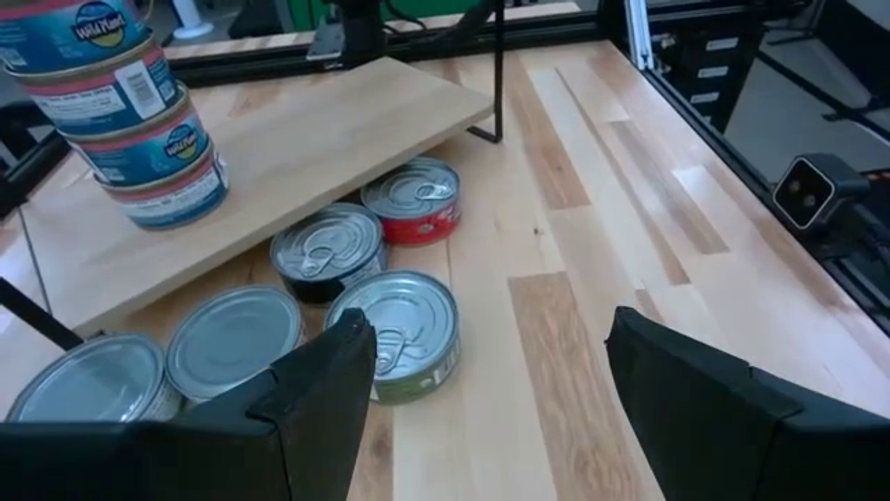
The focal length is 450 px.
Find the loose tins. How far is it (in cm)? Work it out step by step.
Position in the image: (397, 327)
Edges: (366, 278), (439, 386)
Span in the image = √((439 - 366)² + (386 - 278)²) = 130 px
Physical span ≈ 9.0 cm
Distance from the camera = focal length · physical span / span in the image = 450 · 9.0 / 130 = 31.2 cm
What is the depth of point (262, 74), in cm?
66.0
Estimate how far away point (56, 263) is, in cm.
33.5
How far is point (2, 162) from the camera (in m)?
0.546
